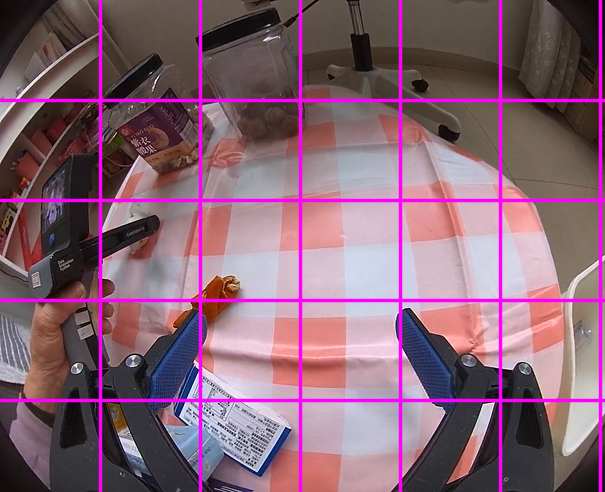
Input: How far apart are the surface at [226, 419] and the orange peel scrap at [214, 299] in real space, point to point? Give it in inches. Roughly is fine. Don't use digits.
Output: four inches
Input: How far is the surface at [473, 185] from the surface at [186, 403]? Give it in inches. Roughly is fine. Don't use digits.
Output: thirteen inches
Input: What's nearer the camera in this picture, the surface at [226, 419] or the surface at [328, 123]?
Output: the surface at [226, 419]
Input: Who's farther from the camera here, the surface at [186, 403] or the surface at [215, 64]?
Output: the surface at [215, 64]
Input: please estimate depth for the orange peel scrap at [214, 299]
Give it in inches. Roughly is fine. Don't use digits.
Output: seven inches
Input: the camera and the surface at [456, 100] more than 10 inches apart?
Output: yes
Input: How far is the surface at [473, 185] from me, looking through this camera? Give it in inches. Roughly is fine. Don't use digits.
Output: seven inches
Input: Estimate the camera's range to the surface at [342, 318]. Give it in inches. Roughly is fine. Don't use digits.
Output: seven inches
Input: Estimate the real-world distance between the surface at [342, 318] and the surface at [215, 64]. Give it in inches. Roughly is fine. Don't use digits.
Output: eleven inches
